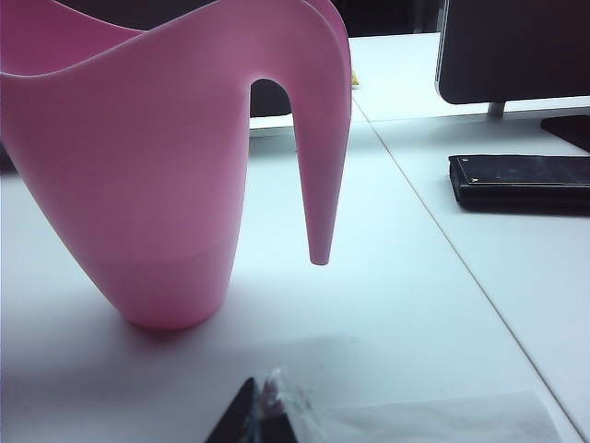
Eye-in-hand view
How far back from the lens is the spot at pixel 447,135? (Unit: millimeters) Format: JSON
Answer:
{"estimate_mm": 614}
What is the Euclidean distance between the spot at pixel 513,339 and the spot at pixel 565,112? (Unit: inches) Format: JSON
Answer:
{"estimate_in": 21.5}
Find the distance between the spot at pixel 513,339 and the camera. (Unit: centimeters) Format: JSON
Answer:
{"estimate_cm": 28.7}
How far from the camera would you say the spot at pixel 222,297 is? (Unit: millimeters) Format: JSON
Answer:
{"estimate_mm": 321}
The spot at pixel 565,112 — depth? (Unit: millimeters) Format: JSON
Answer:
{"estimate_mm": 679}
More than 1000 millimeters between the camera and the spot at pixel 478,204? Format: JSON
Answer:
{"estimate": false}
